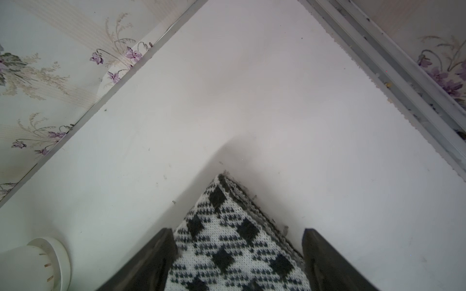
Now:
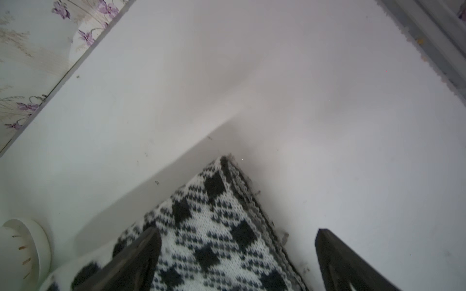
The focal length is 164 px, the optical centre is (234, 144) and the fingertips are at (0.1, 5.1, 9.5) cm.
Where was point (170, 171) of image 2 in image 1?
[185, 192]
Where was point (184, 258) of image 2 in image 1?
[205, 266]
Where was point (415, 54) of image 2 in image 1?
[383, 97]
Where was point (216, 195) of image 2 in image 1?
[219, 204]
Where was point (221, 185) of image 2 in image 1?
[222, 195]
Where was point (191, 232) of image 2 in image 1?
[206, 241]
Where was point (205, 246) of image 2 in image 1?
[220, 249]
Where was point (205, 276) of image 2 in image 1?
[225, 277]
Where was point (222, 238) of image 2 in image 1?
[231, 238]
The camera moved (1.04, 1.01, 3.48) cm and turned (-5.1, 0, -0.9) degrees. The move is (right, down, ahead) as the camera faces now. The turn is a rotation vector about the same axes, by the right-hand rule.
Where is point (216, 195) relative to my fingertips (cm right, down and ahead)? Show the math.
In image 1: (219, 204)
Lens distortion: small
With the camera's turn undone = (219, 204) rotated by (5.1, 0, 0.9) degrees = (219, 188)
Disparity in y = 188 - 195 = -7 px, too small to triangulate
Estimated depth ≈ 14.0 cm
Right of the camera ≈ -1.5 cm
Down from the camera ≈ 4.1 cm
Offset = (right, down, depth) - fingertips = (-1.5, 4.1, 14.0) - (0.1, 5.1, 9.5) = (-1.6, -1.0, 4.5) cm
Would the fingertips close on that exact spot? no
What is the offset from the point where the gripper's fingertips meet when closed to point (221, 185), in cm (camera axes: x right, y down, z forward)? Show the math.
In image 1: (222, 195)
Lens distortion: small
With the camera's turn undone = (222, 195) rotated by (5.1, 0, 0.9) degrees = (222, 179)
Disparity in y = 179 - 185 = -6 px, too small to triangulate
Estimated depth ≈ 13.9 cm
Right of the camera ≈ -1.1 cm
Down from the camera ≈ 3.2 cm
Offset = (right, down, depth) - fingertips = (-1.1, 3.2, 13.9) - (0.1, 5.1, 9.5) = (-1.2, -1.9, 4.4) cm
Would the fingertips close on that exact spot? no
